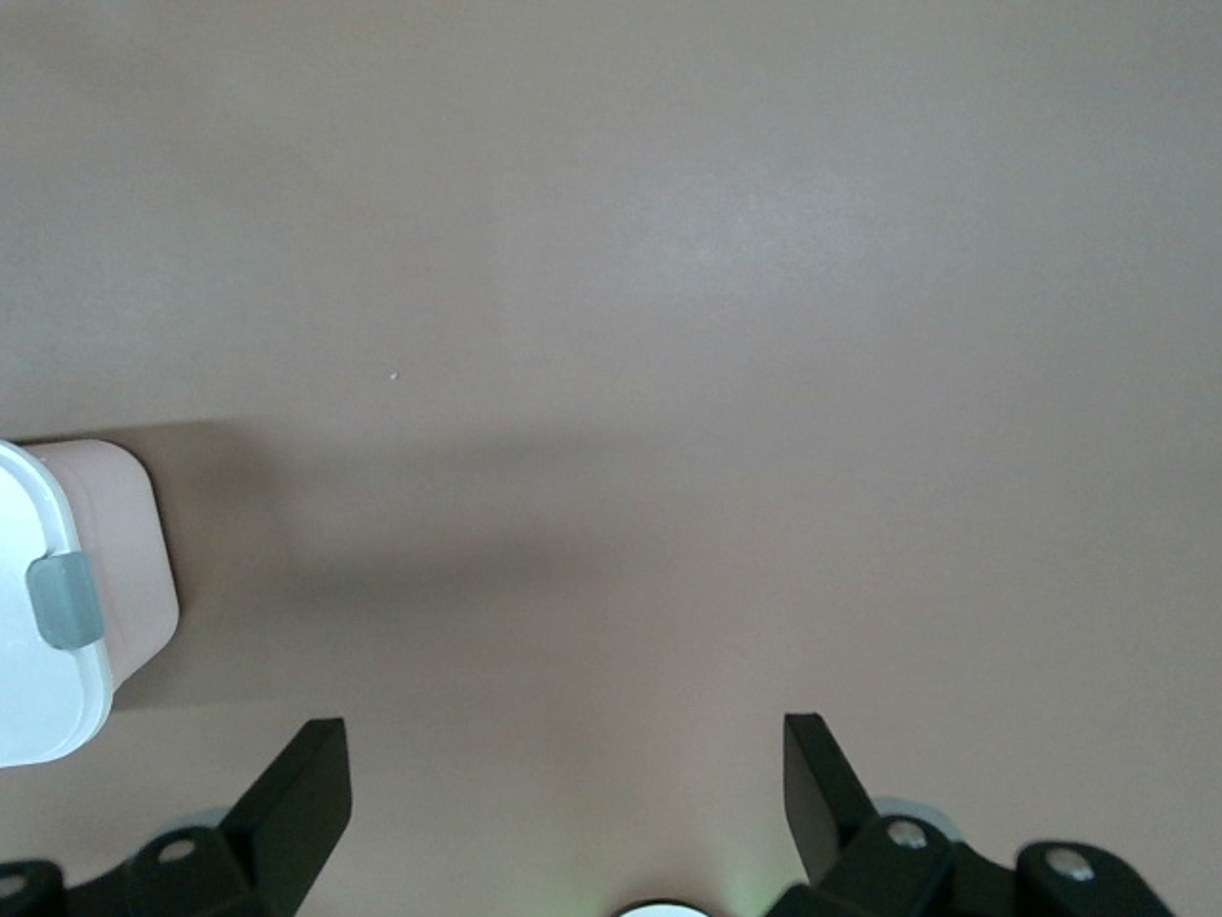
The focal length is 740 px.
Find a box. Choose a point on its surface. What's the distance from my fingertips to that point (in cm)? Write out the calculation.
Where the fingertips would meet: pixel (566, 730), depth ≈ 16.4 cm
Box: pixel (67, 575), depth ≈ 49.5 cm
Ahead = object depth - fingertip depth = 49.5 - 16.4 = 33.1 cm
Right of the fingertips ≈ -36.0 cm
Down from the fingertips ≈ 1.8 cm
Straight-line distance = √(ahead² + right² + down²) = √(33.1² + (-36.0)² + 1.8²) = 48.9 cm
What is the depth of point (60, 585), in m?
0.493
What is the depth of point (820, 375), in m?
0.606
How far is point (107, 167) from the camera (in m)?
0.587
